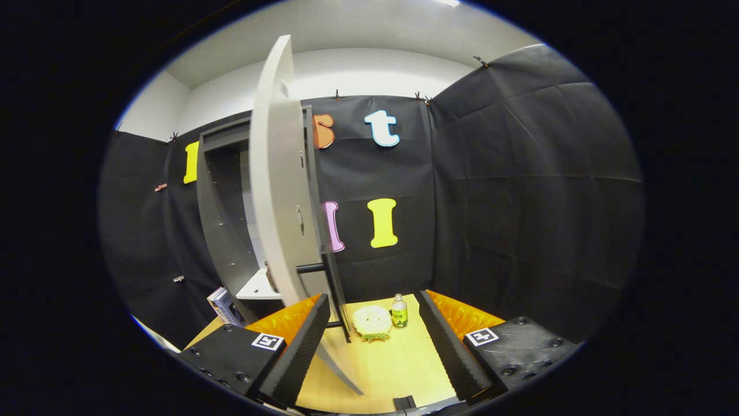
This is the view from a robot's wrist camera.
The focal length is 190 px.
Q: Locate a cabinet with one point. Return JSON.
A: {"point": [223, 219]}
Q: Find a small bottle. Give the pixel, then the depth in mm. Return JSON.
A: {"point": [399, 311], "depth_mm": 684}
